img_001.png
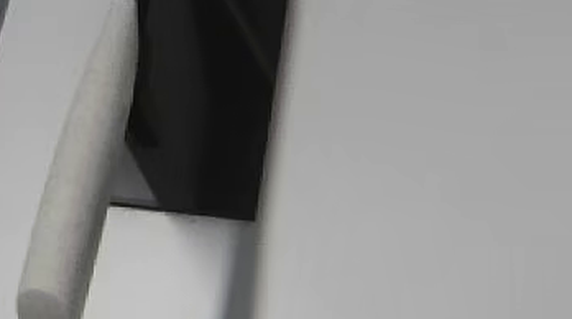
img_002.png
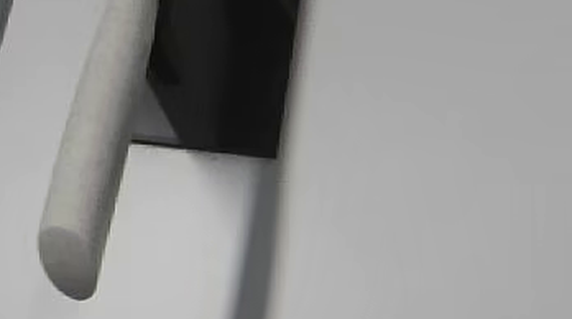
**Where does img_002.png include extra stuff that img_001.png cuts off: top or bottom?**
Bottom.

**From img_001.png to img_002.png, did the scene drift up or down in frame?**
Up.

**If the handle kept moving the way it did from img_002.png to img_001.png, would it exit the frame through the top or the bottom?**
The bottom.

